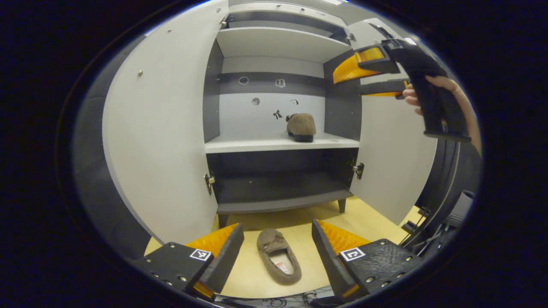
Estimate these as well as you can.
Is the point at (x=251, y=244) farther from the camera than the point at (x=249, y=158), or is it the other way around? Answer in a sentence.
Comparing how far the point at (x=251, y=244) and the point at (x=249, y=158) are from the camera, the farther is the point at (x=249, y=158).
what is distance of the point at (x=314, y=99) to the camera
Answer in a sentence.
In this image, the depth of the point at (x=314, y=99) is roughly 0.587 meters.
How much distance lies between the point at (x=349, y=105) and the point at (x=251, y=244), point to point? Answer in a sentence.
distance from the point at (x=349, y=105) to the point at (x=251, y=244) is roughly 0.643 meters
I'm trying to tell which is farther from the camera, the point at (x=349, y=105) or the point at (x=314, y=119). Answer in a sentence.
In this photo, of the point at (x=349, y=105) and the point at (x=314, y=119), the more distant one is the point at (x=314, y=119).
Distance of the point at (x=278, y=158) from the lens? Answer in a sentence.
The depth at the point at (x=278, y=158) is 0.632 meters.
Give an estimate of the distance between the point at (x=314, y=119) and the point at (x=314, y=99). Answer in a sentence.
The direct distance between the point at (x=314, y=119) and the point at (x=314, y=99) works out to 0.114 meters.
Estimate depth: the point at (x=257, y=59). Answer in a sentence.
Measured from the camera, the point at (x=257, y=59) is 0.478 meters away.
